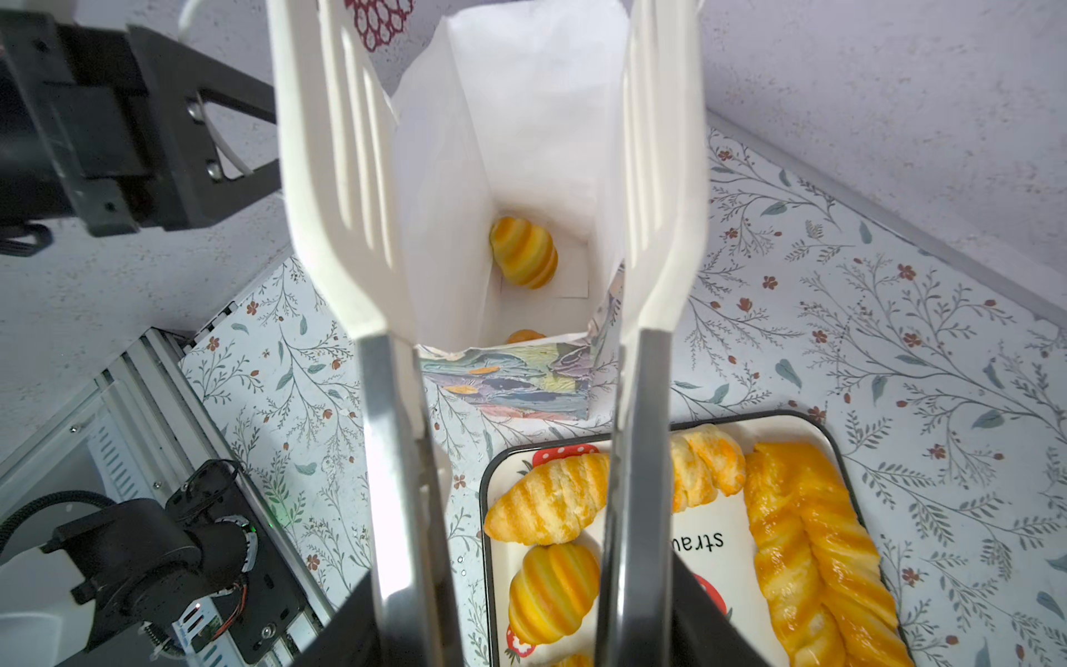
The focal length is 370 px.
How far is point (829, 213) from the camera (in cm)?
45.2
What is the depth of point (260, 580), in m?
0.39
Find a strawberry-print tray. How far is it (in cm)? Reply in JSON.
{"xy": [713, 543], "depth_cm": 35.9}
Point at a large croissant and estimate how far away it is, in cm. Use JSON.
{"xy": [550, 506], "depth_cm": 34.1}
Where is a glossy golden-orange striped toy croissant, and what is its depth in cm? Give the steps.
Pixel: (831, 603)
Endpoints: (758, 580), (873, 543)
Apparent size = sqrt((873 - 758)^2 + (580 - 543)^2) = 121 px
Actual size: about 9.7 cm
Distance from the camera = focal length * actual size / apparent size = 370 * 9.7 / 121 = 29.7 cm
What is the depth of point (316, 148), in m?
0.06
